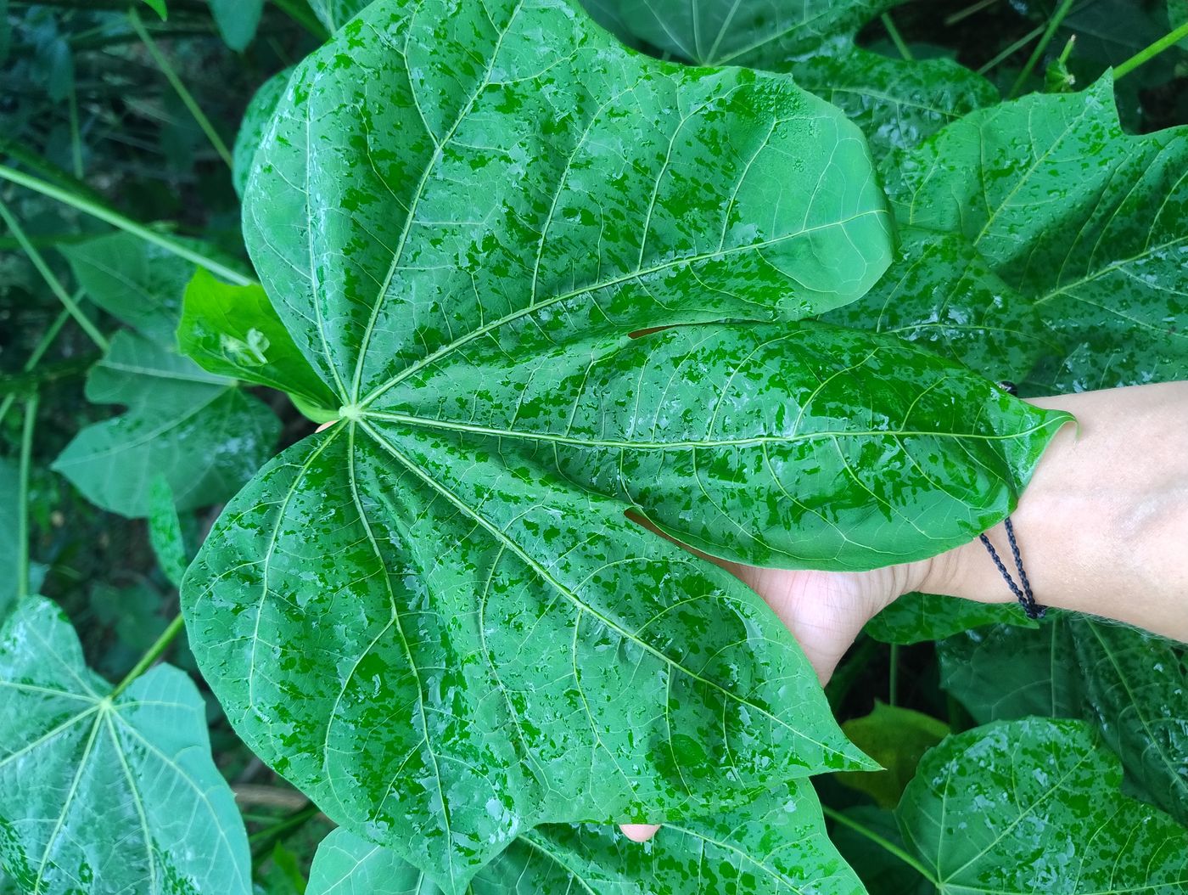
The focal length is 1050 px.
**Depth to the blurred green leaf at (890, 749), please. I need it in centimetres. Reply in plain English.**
Roughly 36.2 centimetres from the viewpoint.

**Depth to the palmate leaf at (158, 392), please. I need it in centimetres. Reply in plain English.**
Roughly 42.6 centimetres from the viewpoint.

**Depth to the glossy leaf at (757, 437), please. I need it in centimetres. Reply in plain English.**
Roughly 24.4 centimetres from the viewpoint.

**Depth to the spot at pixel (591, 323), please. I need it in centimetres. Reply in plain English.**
Roughly 26.1 centimetres from the viewpoint.

